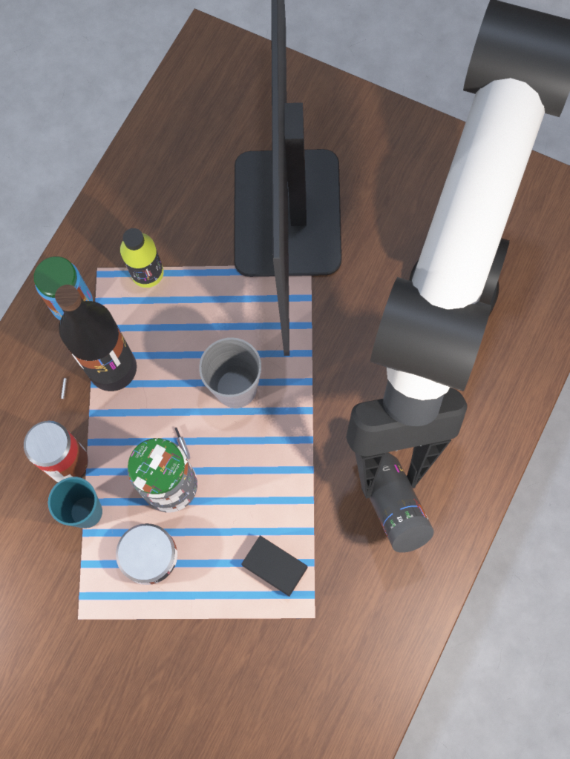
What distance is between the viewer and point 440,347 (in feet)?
3.85

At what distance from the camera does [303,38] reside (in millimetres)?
2508

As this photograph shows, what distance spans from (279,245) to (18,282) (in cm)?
131.5

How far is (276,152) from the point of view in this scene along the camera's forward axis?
47.57 inches

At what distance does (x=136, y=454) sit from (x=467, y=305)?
1.673ft

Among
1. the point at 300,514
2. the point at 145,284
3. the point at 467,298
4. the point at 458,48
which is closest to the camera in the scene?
the point at 467,298

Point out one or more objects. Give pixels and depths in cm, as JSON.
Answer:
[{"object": "cup", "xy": [75, 503], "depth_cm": 155.2}, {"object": "bottle", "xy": [95, 341], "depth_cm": 141.7}]

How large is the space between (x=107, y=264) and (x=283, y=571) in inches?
22.26

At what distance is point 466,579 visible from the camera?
1.51 metres

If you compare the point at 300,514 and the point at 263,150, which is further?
the point at 263,150

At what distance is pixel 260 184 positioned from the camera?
169.0 cm

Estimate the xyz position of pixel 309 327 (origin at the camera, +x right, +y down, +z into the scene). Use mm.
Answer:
(39, -81, 1625)

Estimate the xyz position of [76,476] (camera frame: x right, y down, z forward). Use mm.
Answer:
(-308, 143, 1549)

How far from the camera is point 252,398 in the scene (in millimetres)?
1579

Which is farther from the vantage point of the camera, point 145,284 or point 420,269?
point 145,284

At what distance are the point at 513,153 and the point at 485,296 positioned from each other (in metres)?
0.35

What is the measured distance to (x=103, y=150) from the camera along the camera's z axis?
95.96 inches

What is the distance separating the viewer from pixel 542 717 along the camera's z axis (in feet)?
6.68
